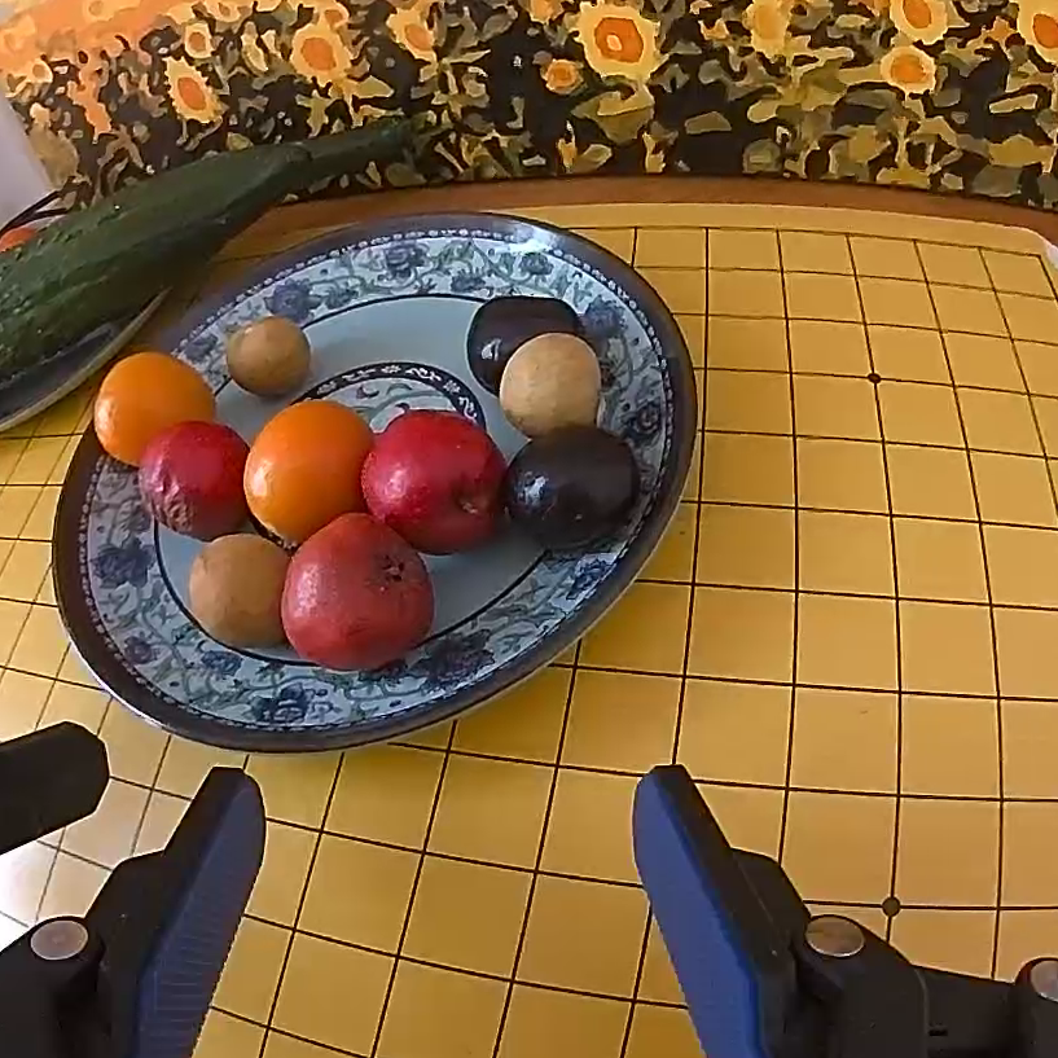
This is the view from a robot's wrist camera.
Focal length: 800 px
Operator: To push the orange at (144, 394) toward the small tan-brown round fruit at (554, 376), which side of the orange at (144, 394) does my hand go on, right or left, from the camera's view?
Robot: left
Operator: If you cut out the small tan-brown round fruit at (554, 376) and the orange at (144, 394) and pasted them in a row keeping their left-to-right order, which would be leftmost, the orange at (144, 394) or the small tan-brown round fruit at (554, 376)?
Robot: the orange
